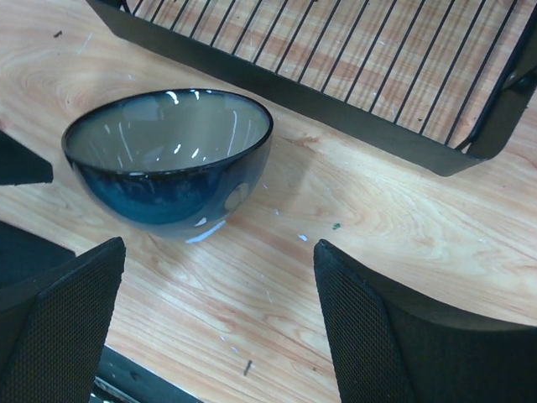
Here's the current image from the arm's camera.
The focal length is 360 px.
Along the approach direction, how far must the gripper still advance to reach the rack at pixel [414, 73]? No need to be exact.
Answer: Around 6 inches
How far does the rack sit to either side of the jaws? No need to be exact.
Answer: 6 inches right
Does aligning the hand with the blue bowl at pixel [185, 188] involve moving right?
Answer: No
